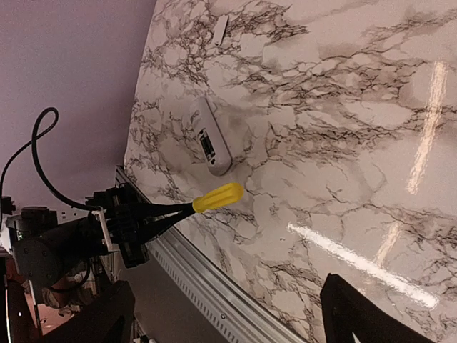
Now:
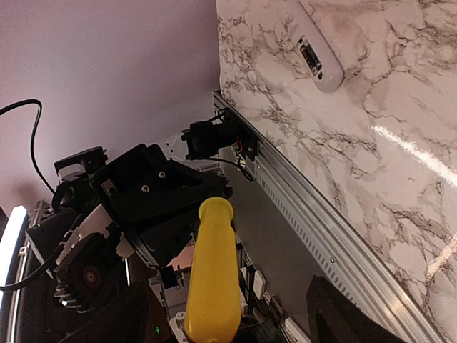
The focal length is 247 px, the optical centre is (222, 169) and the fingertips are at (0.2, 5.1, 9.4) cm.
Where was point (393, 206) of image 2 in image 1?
[269, 263]
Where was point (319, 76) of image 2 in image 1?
[212, 162]
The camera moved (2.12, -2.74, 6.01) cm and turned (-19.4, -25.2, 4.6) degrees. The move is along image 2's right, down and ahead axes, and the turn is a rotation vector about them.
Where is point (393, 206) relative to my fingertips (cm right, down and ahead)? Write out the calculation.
In image 1: (269, 263)
Lens distortion: noticeable, but triangulation still works here
Without the rotation = (269, 263) rotated by (19.4, 25.2, -4.6) degrees = (399, 174)
Shift in y = 174 - 206 = -32 px
Pixels from centre = 174 - 169 = 5 px
Depth = (focal length * move down - pixels from centre * move ahead) / shift = (247 * (-2.74) - 5 * 6.01) / (-32) = (-676.78 - 30.05) / (-32) = -706.83 / (-32) = 22.1 cm
Right of the camera ≈ 18.4 cm
Down from the camera ≈ 4.0 cm
From the fingertips = (right, down, depth) - fingertips = (18.4, 4.0, 22.1) - (0.2, 5.1, 9.4) = (18.2, -1.1, 12.7) cm
Would closing now pinch that exact spot? no
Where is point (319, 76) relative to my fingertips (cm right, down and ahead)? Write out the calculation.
In image 1: (212, 162)
Lens distortion: too large to triangulate
Estimated depth ≈ 26.7 cm
Right of the camera ≈ 11.7 cm
Down from the camera ≈ -11.2 cm
From the fingertips = (right, down, depth) - fingertips = (11.7, -11.2, 26.7) - (0.2, 5.1, 9.4) = (11.5, -16.3, 17.3) cm
Would closing now pinch that exact spot? no
